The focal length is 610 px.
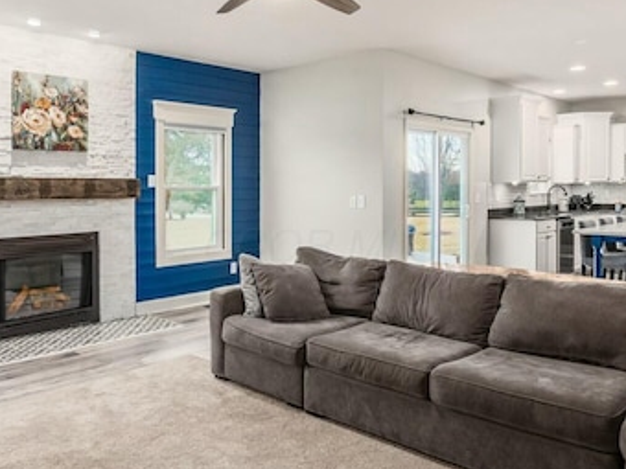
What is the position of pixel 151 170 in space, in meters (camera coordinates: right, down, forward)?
(-1.70, -0.68, 6.54)

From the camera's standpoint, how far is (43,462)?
3.05 m

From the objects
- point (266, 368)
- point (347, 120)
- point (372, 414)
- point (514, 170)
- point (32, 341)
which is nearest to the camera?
point (372, 414)

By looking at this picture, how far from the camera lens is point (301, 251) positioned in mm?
4609

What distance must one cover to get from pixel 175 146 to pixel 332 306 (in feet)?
11.0

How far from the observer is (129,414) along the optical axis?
12.1 feet

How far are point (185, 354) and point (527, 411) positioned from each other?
3130mm

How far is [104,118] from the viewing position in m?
6.10

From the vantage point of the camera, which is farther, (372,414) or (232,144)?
(232,144)

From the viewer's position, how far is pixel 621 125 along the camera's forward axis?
375 inches

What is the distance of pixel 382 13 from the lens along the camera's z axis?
5.01m

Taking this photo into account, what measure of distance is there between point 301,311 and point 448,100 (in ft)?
13.8

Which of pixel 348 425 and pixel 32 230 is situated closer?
pixel 348 425

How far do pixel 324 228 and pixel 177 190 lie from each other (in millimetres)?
1693

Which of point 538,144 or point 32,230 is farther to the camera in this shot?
point 538,144

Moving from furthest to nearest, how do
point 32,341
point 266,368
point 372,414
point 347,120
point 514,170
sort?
point 514,170, point 347,120, point 32,341, point 266,368, point 372,414

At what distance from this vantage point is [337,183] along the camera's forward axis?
21.8ft

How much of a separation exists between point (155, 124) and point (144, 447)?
4110 millimetres

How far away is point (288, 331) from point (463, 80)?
4.94 meters

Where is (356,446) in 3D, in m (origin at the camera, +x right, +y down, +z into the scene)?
(0.23, 1.12, 3.22)

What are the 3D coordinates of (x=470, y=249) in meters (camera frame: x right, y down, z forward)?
(2.02, 0.19, 7.84)

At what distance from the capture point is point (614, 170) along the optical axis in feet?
31.5

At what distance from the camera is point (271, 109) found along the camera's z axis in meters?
7.38
